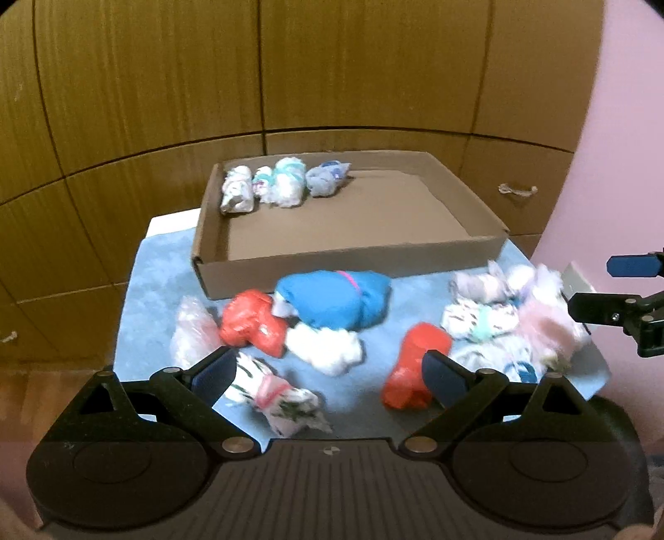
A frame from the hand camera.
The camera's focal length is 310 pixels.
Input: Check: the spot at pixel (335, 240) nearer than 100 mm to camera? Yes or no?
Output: No.
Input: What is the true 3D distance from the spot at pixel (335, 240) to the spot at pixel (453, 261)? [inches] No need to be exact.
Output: About 5 in.
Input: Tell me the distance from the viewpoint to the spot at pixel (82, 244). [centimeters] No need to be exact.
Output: About 40 cm.
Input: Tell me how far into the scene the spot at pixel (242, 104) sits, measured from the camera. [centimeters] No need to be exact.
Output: About 34 cm.
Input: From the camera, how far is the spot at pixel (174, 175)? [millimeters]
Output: About 376 mm.
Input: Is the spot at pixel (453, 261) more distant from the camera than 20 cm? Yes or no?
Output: Yes.
